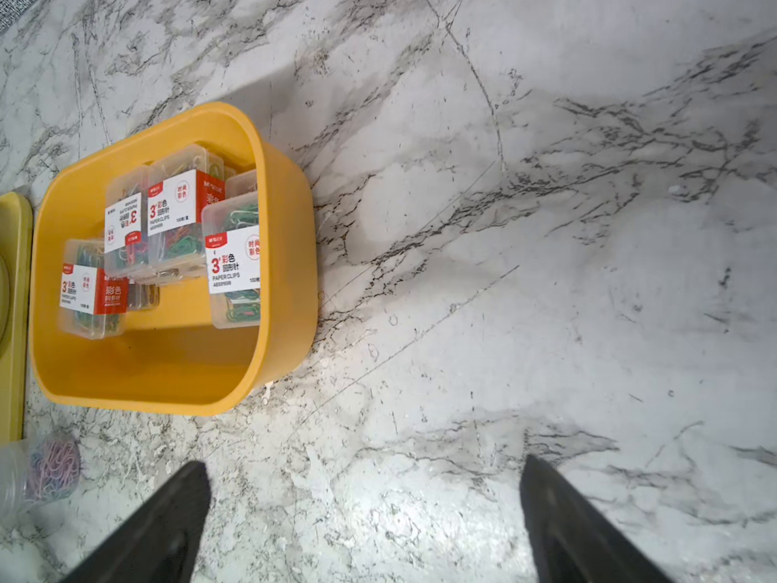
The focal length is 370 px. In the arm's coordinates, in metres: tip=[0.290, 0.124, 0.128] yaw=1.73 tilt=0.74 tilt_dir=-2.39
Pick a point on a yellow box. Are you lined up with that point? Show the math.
Yellow box: at (185, 368)
Where the gripper would land if lowered vertically: (469, 404)
Gap right in the image ≈ -0.219 m
Gap up in the image ≈ 0.007 m
Image right, in the arm's axes = (cos(yaw), sin(yaw)) = (cos(1.73), sin(1.73)) = (-0.159, 0.987)
Image up, in the arm's axes = (-sin(yaw), cos(yaw)) = (-0.987, -0.159)
Move = gap right × image right + gap up × image up = -0.219 × (-0.159, 0.987) + 0.007 × (-0.987, -0.159) = (0.028, -0.217) m
New position = tip + move = (0.290, 0.124) + (0.028, -0.217) = (0.318, -0.093) m
Distance to move = √(0.028² + (-0.217)²) = 0.219 m
Lined up (within 0.02 m)? 0.219 ≥ 0.02, so no
